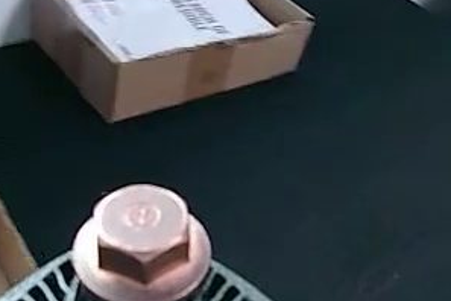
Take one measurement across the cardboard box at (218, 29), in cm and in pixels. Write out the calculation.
True size ≈ 20.7 cm
Edge pixels: (50, 56), (311, 15)
Size in the image = √((311 - 50)² + (56 - 15)²) = 264 px
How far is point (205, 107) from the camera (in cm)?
51.1
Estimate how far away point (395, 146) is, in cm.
52.7
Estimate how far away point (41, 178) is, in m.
0.416
